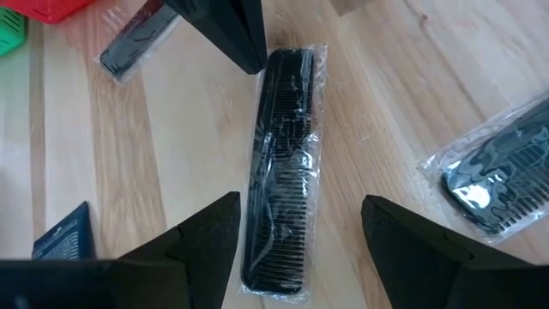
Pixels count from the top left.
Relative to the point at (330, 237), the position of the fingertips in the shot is higher.
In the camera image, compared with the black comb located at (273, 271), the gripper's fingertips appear higher.
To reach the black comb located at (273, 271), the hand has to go left.
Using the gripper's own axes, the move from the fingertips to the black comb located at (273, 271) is 11 mm to the left, 40 mm down and 6 mm forward.
